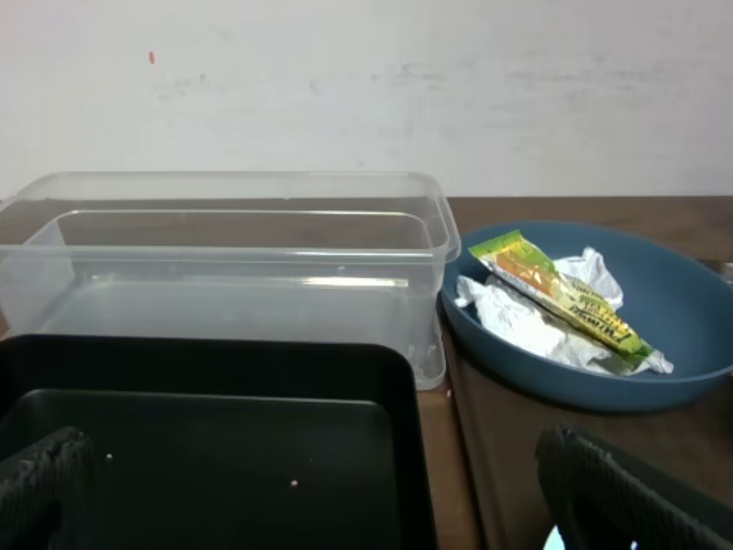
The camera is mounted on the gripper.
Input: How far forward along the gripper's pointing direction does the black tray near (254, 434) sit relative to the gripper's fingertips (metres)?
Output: 0.158
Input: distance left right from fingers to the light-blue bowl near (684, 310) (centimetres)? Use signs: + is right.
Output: 27.0
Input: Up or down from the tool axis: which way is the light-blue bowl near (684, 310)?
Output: down
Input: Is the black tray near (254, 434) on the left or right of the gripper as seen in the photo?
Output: left
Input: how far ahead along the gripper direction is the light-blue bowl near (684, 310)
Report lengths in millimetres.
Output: 240
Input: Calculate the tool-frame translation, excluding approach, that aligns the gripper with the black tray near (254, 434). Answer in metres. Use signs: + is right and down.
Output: (-0.036, 0.147)
